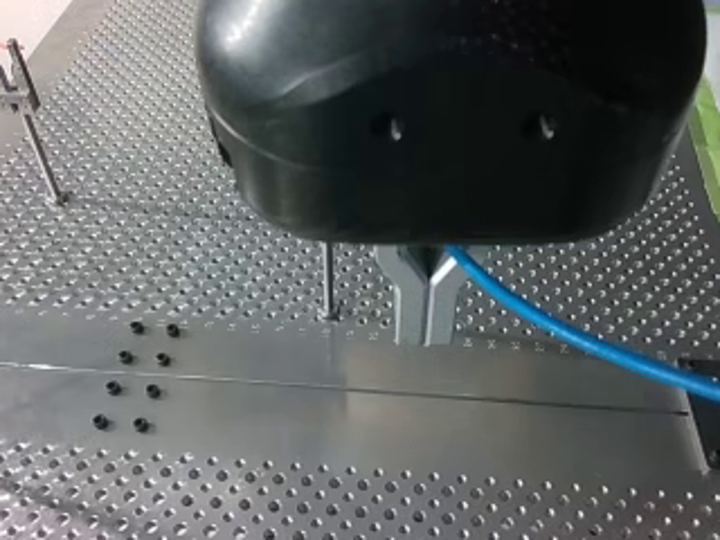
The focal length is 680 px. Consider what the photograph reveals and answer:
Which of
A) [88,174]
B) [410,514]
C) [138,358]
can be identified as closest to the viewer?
[410,514]

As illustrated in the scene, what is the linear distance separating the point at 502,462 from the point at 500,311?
14.6 centimetres

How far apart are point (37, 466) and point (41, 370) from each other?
85 millimetres

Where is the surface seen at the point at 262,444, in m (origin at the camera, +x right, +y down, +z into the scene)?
(-0.073, 0.130, 0.509)

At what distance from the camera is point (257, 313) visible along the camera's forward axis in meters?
0.59

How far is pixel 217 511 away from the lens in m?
0.47

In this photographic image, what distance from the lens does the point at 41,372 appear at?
544 millimetres

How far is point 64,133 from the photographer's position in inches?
29.61

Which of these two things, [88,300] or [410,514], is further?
[88,300]

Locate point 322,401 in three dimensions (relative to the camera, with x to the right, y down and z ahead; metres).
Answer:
(-0.029, 0.103, 0.534)

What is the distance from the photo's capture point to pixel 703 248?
655 millimetres

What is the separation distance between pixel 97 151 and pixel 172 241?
16.8cm

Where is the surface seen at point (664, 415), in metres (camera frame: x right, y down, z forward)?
(0.238, 0.113, 0.531)

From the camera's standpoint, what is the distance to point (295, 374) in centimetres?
54.9

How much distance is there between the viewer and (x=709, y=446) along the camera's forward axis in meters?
0.51

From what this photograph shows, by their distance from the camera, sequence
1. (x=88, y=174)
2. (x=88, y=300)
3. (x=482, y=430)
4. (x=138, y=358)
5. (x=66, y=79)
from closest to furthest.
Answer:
(x=482, y=430) < (x=138, y=358) < (x=88, y=300) < (x=88, y=174) < (x=66, y=79)

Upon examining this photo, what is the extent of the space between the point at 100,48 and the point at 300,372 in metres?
0.56

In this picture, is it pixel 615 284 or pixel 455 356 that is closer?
pixel 455 356

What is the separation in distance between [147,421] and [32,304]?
16.3cm

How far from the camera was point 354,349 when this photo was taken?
56.7 cm

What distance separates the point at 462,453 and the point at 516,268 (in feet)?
0.65

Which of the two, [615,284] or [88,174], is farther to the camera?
[88,174]

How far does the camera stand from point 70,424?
514 millimetres
